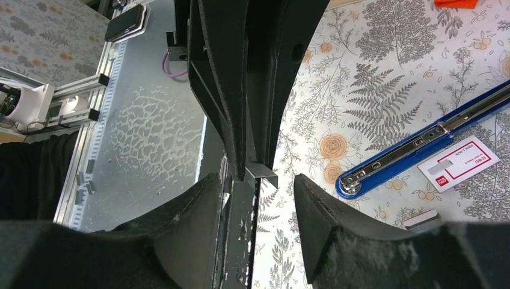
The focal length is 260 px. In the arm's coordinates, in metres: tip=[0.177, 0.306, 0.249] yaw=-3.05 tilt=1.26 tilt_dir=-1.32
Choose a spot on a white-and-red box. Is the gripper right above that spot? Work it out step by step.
White-and-red box: at (468, 156)
Going straight down, the gripper lands at: (256, 179)
Gap right in the picture ≈ 0.153 m
Gap up in the picture ≈ 0.054 m
Picture right, in the arm's axes = (cos(yaw), sin(yaw)) = (cos(-3.05), sin(-3.05)) = (-0.996, -0.091)
Picture up, in the arm's axes = (-sin(yaw), cos(yaw)) = (0.091, -0.996)
Move = gap right * picture right + gap up * picture up = 0.153 * (-0.996, -0.091) + 0.054 * (0.091, -0.996) = (-0.147, -0.068) m
New position = tip + move = (0.177, 0.306) + (-0.147, -0.068) = (0.030, 0.238) m
Length of the move = sqrt((-0.147)^2 + (-0.068)^2) = 0.162 m
Lined up (within 0.02 m)? 0.162 >= 0.02, so no
